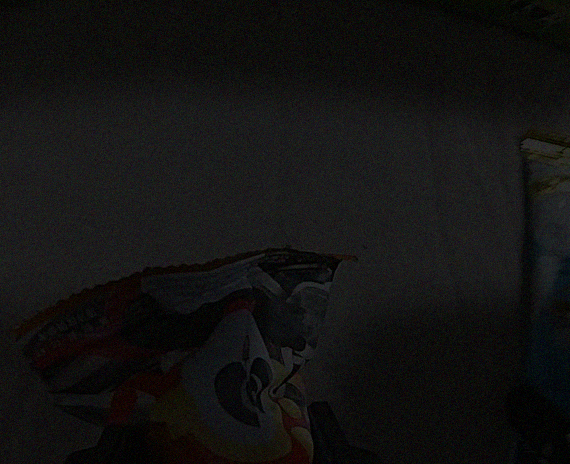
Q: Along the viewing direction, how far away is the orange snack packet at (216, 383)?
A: 0.077 m.
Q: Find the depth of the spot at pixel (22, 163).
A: 0.108 m.
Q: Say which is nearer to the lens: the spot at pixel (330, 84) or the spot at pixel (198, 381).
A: The spot at pixel (198, 381).
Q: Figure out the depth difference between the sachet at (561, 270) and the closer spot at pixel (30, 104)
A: 0.023 m.
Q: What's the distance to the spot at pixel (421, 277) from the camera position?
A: 0.129 m.
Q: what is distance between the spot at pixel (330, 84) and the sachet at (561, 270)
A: 0.102 m.
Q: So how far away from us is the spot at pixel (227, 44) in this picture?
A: 0.121 m.
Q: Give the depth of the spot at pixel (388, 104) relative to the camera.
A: 0.129 m.
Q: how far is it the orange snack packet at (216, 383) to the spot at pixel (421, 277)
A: 0.077 m.
